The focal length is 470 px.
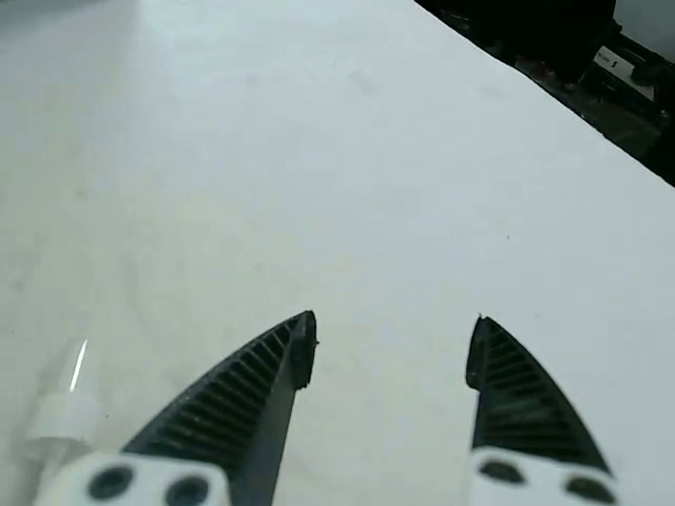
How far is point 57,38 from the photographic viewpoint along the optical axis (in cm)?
32.3

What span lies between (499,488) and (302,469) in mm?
133

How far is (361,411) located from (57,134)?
0.228 meters

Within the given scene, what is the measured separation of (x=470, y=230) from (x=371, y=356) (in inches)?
4.25

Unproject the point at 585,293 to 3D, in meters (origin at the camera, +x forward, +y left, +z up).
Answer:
(0.271, -0.134, -0.023)

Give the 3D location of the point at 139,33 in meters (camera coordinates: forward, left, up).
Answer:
(0.343, 0.151, 0.159)

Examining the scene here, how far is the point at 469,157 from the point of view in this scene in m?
0.328

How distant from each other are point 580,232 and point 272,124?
208 millimetres

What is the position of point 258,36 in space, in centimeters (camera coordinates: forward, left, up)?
(37.1, 7.1, 16.9)

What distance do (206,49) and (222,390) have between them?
31.6 cm

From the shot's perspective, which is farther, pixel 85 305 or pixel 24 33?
pixel 24 33

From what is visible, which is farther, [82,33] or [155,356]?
[82,33]

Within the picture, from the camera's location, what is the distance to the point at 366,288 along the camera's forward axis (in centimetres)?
24.7

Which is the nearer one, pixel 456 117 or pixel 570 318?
pixel 570 318

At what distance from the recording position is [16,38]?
315 mm

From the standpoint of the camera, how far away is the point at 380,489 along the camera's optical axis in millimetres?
189

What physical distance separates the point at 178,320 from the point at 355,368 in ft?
0.275

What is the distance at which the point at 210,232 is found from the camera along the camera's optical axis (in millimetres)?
250

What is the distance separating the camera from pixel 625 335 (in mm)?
258

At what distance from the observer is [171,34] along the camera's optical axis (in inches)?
13.78

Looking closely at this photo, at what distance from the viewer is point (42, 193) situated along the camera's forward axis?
244 mm
